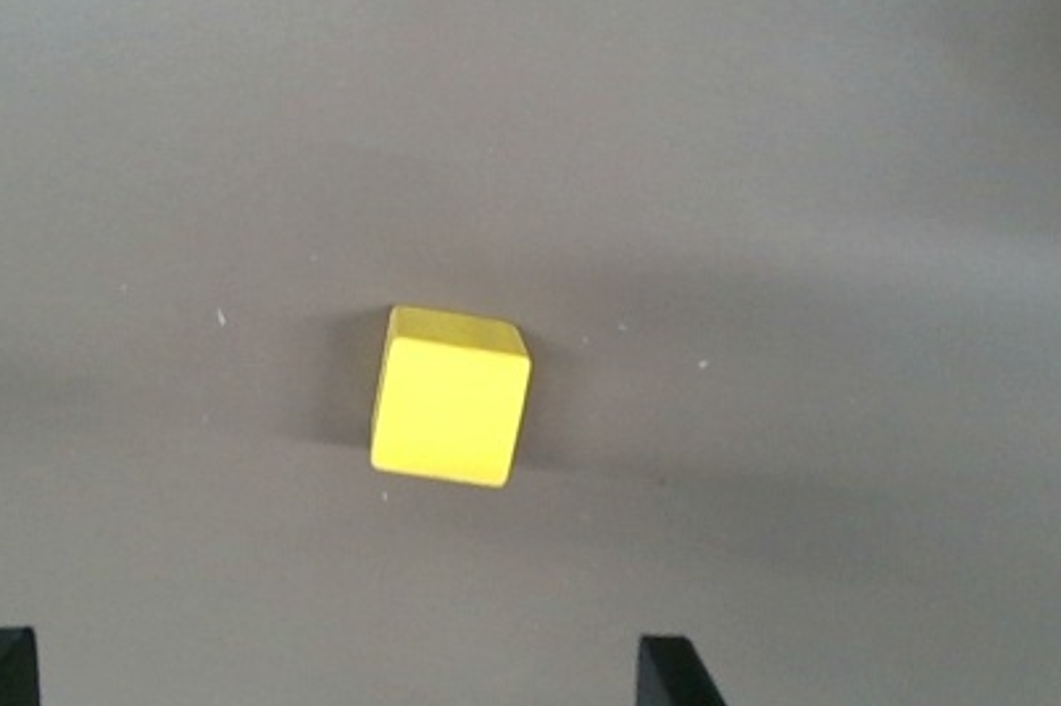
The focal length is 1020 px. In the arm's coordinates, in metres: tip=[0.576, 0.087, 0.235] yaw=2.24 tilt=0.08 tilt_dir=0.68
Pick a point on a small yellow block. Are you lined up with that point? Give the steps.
Small yellow block: pixel (456, 370)
Spot straight below the gripper: (379, 322)
Error right in the picture ≈ 0.027 m
Error up in the picture ≈ -0.006 m
Picture right, in the arm's axes = (cos(yaw), sin(yaw)) = (cos(2.24), sin(2.24)) = (-0.620, 0.784)
Picture up, in the arm's axes = (-sin(yaw), cos(yaw)) = (-0.784, -0.620)
Move = error right × picture right + error up × picture up = 0.027 × (-0.620, 0.784) + (-0.006) × (-0.784, -0.620) = (-0.012, 0.025) m
Target = tip + move = (0.576, 0.087) + (-0.012, 0.025) = (0.564, 0.112) m
Length of the move = √((-0.012)² + 0.025²) = 0.028 m
Lined up (within 0.02 m)? 0.028 ≥ 0.02, so no
